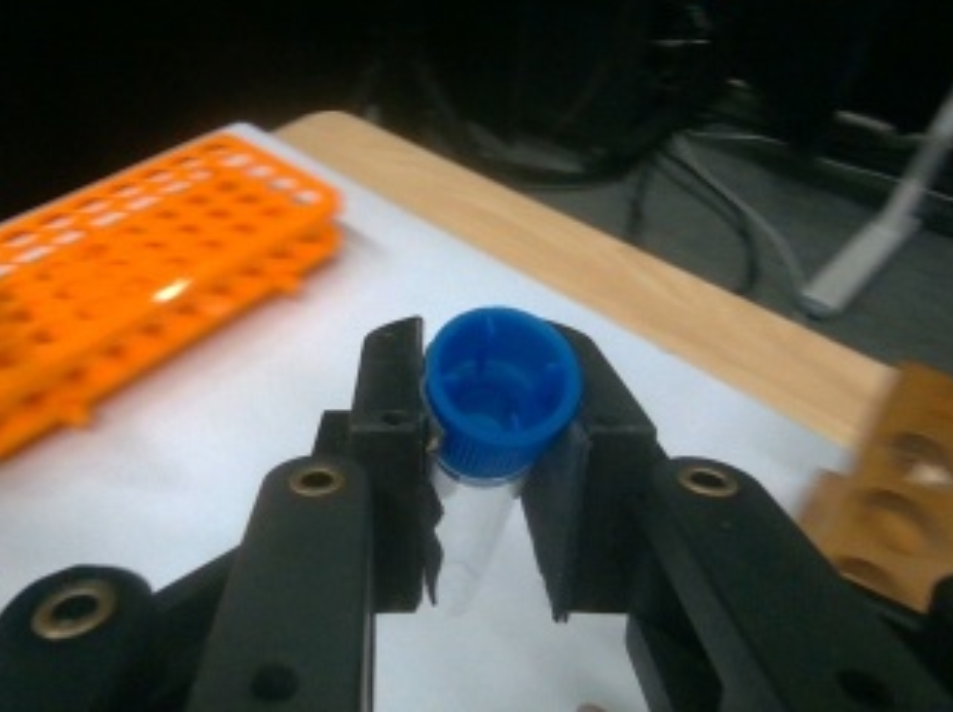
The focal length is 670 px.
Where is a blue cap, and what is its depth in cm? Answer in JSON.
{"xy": [504, 383], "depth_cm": 8.6}
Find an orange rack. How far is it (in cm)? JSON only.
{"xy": [72, 294], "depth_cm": 34.3}
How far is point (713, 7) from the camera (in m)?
1.73
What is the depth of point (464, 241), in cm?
47.8
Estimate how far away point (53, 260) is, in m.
0.36
